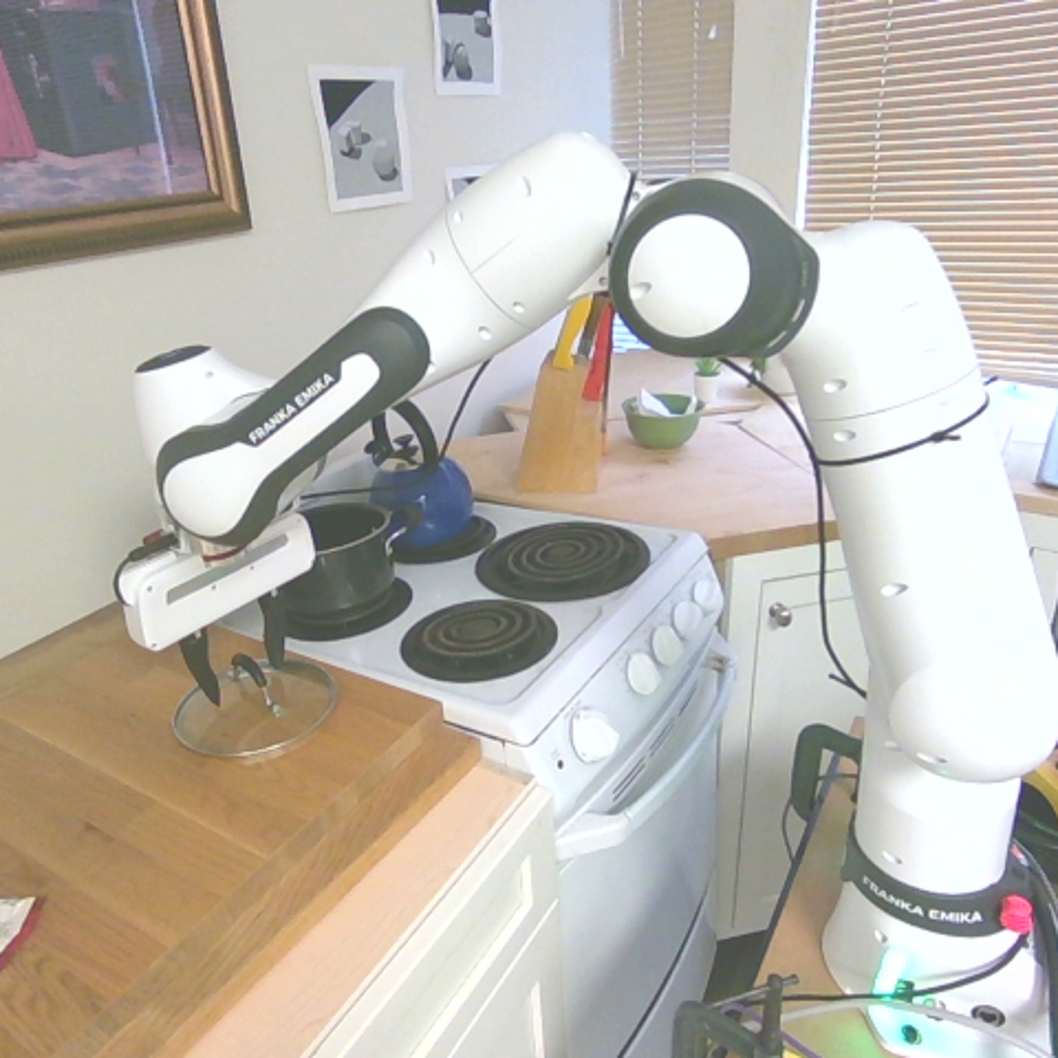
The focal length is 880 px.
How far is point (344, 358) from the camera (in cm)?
61.7
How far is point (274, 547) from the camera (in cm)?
88.5
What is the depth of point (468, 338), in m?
0.628
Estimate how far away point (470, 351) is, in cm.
63.7
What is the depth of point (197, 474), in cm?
66.1
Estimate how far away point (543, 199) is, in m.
0.576
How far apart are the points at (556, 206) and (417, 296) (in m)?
0.112
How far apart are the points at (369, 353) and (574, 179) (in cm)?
17.8
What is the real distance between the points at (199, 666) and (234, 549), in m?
0.124
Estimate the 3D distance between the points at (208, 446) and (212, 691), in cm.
31.8
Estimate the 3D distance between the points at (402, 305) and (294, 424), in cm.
11.6
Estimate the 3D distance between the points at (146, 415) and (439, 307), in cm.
29.8
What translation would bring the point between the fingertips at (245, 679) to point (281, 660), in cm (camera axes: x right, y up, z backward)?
3.3, 1.8, -1.6
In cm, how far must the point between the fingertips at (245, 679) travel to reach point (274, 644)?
4.6
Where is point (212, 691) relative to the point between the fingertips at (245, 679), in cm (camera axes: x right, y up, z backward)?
-2.2, -0.4, 4.3
